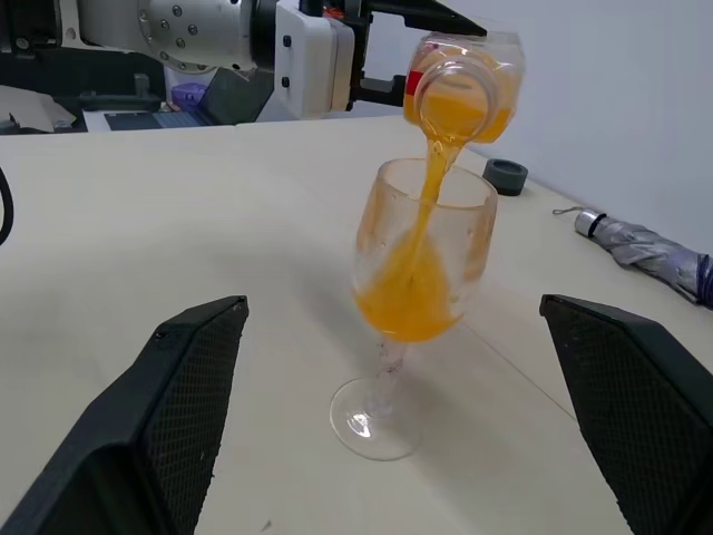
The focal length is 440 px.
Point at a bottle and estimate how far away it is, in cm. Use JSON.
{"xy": [464, 80], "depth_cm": 21.5}
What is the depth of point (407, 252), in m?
0.23
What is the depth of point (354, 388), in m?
0.32
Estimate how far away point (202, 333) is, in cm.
7.8
